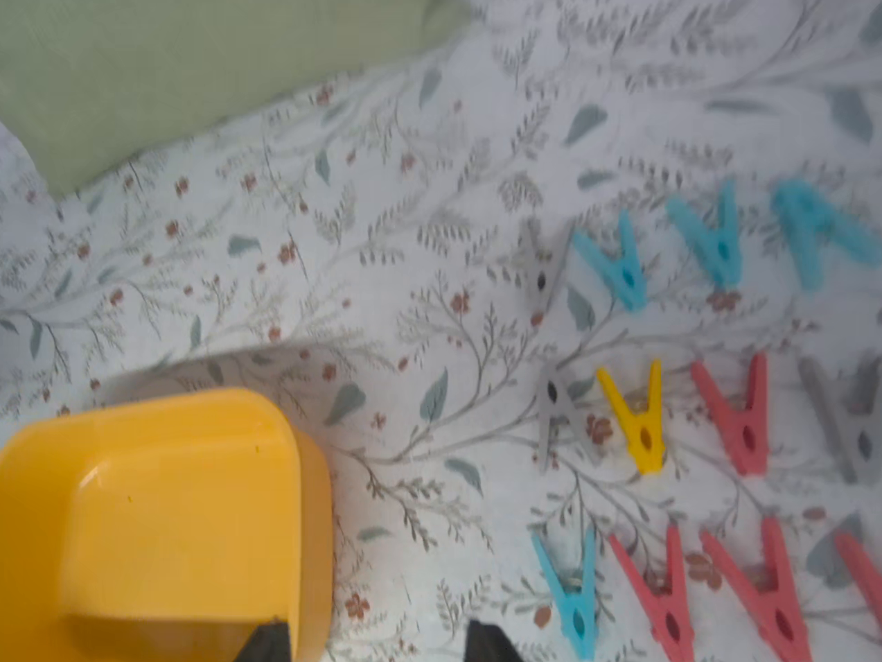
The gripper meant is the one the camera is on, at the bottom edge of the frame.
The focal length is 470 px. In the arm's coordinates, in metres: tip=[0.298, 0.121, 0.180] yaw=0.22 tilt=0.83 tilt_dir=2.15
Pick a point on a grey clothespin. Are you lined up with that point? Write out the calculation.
Grey clothespin: at (854, 424)
Spot straight below the gripper: (494, 586)
Gap right in the picture ≈ 0.162 m
Gap up in the picture ≈ 0.068 m
Picture right, in the arm's axes = (cos(yaw), sin(yaw)) = (cos(0.22), sin(0.22)) = (0.976, 0.218)
Picture up, in the arm's axes = (-sin(yaw), cos(yaw)) = (-0.218, 0.976)
Move = gap right × picture right + gap up × picture up = 0.162 × (0.976, 0.218) + 0.068 × (-0.218, 0.976) = (0.143, 0.102) m
New position = tip + move = (0.298, 0.121) + (0.143, 0.102) = (0.441, 0.223) m
Distance to move = √(0.143² + 0.102²) = 0.176 m
Lined up (within 0.02 m)? 0.176 ≥ 0.02, so no
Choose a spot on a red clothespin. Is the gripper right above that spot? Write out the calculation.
Red clothespin: at (771, 603)
Spot straight below the gripper: (494, 586)
Gap right in the picture ≈ 0.119 m
Gap up in the picture ≈ -0.001 m
Picture right, in the arm's axes = (cos(yaw), sin(yaw)) = (cos(0.22), sin(0.22)) = (0.976, 0.218)
Picture up, in the arm's axes = (-sin(yaw), cos(yaw)) = (-0.218, 0.976)
Move = gap right × picture right + gap up × picture up = 0.119 × (0.976, 0.218) + (-0.001) × (-0.218, 0.976) = (0.116, 0.025) m
New position = tip + move = (0.298, 0.121) + (0.116, 0.025) = (0.414, 0.146) m
Distance to move = √(0.116² + 0.025²) = 0.119 m
Lined up (within 0.02 m)? 0.119 ≥ 0.02, so no
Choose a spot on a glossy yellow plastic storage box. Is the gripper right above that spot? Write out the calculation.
Glossy yellow plastic storage box: at (152, 531)
Spot straight below the gripper: (494, 586)
Gap right in the picture ≈ -0.241 m
Gap up in the picture ≈ 0.026 m
Picture right, in the arm's axes = (cos(yaw), sin(yaw)) = (cos(0.22), sin(0.22)) = (0.976, 0.218)
Picture up, in the arm's axes = (-sin(yaw), cos(yaw)) = (-0.218, 0.976)
Move = gap right × picture right + gap up × picture up = -0.241 × (0.976, 0.218) + 0.026 × (-0.218, 0.976) = (-0.241, -0.027) m
New position = tip + move = (0.298, 0.121) + (-0.241, -0.027) = (0.057, 0.094) m
Distance to move = √((-0.241)² + (-0.027)²) = 0.243 m
Lined up (within 0.02 m)? 0.243 ≥ 0.02, so no
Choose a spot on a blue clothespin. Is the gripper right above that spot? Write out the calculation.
Blue clothespin: at (808, 216)
Spot straight below the gripper: (494, 586)
Gap right in the picture ≈ 0.165 m
Gap up in the picture ≈ 0.167 m
Picture right, in the arm's axes = (cos(yaw), sin(yaw)) = (cos(0.22), sin(0.22)) = (0.976, 0.218)
Picture up, in the arm's axes = (-sin(yaw), cos(yaw)) = (-0.218, 0.976)
Move = gap right × picture right + gap up × picture up = 0.165 × (0.976, 0.218) + 0.167 × (-0.218, 0.976) = (0.125, 0.199) m
New position = tip + move = (0.298, 0.121) + (0.125, 0.199) = (0.423, 0.320) m
Distance to move = √(0.125² + 0.199²) = 0.235 m
Lined up (within 0.02 m)? 0.235 ≥ 0.02, so no
